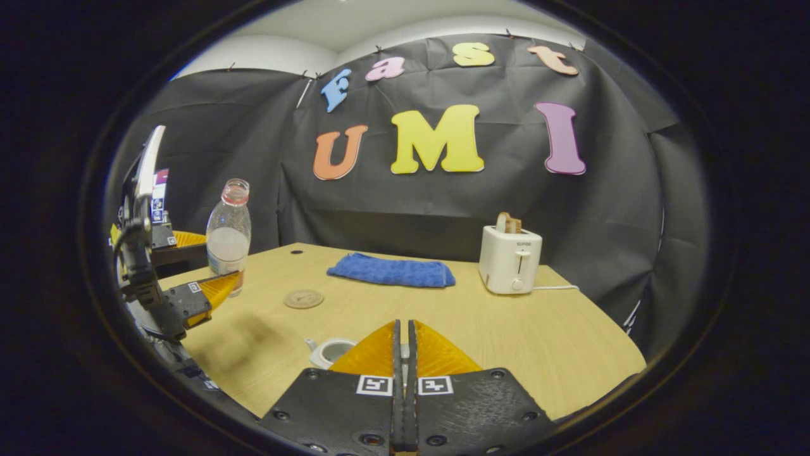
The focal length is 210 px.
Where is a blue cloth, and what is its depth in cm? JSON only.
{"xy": [393, 270], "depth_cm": 59.6}
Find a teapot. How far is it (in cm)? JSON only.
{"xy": [330, 351], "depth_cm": 19.2}
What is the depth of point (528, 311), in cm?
37.2
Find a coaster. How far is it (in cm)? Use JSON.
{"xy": [303, 298], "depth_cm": 41.8}
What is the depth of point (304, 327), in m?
0.313
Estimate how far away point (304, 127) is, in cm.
110.3
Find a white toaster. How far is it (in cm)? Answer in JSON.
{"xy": [509, 259], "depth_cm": 43.8}
